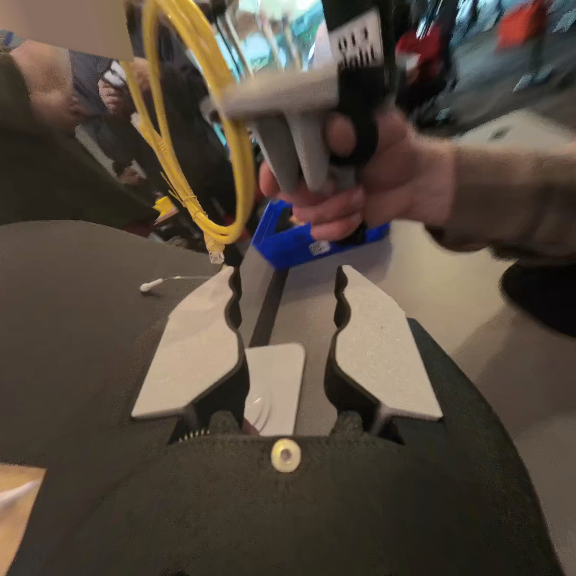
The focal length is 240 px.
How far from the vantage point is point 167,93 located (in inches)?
40.23

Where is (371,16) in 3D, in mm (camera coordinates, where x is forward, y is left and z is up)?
(167, -58, 188)

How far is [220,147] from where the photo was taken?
1288 millimetres

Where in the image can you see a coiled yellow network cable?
(193, 130)

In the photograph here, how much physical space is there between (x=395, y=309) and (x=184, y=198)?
0.195m

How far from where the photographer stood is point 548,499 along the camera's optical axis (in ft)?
0.633

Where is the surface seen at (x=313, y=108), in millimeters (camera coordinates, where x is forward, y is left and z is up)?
(122, -13, 90)

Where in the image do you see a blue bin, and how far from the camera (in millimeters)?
[296, 246], 545 millimeters

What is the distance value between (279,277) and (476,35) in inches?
254.27

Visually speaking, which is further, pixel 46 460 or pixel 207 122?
pixel 207 122

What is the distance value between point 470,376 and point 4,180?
101.8cm

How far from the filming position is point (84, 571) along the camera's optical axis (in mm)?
36

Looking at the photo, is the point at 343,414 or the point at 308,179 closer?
the point at 343,414

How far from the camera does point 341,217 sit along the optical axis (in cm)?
19.9

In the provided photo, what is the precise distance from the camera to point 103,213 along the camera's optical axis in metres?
0.726

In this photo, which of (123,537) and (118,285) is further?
(118,285)

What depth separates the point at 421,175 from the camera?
21.2 cm

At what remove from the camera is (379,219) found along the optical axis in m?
0.226

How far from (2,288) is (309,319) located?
40.1 cm

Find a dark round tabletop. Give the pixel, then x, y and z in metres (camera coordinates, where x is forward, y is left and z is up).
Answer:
[78,296], at (0.272, 0.236, -0.009)
